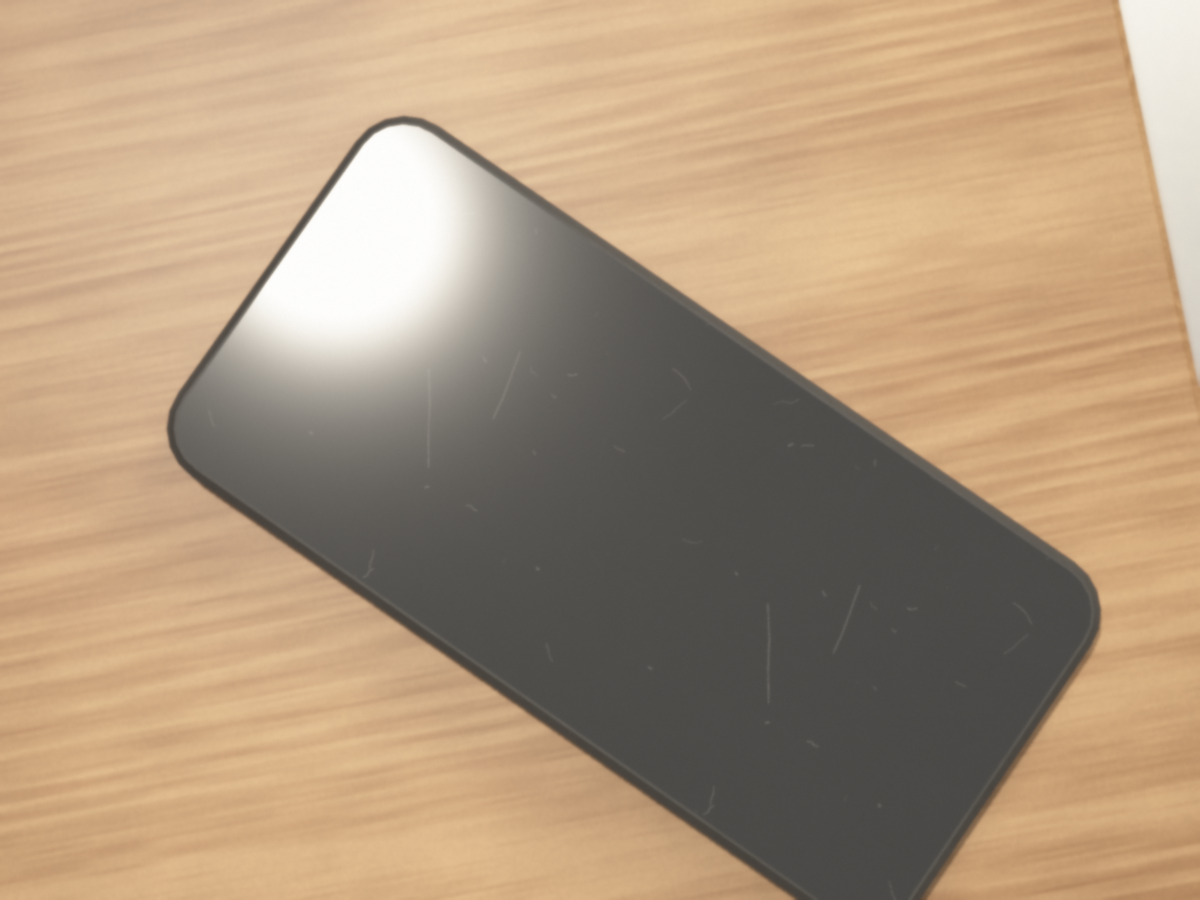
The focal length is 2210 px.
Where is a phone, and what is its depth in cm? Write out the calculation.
Pixel: (633, 520)
Opposite edges: (265, 270), (1002, 775)
Size in the image = sqrt((1002 - 265)**2 + (775 - 270)**2) = 893 px
Real size ~ 14.9 cm
Depth = focal length * real size / size in the image = 2210 * 14.9 / 893 = 36.9 cm
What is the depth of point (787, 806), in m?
0.367
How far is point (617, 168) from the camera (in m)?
0.382
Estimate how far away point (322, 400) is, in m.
0.371
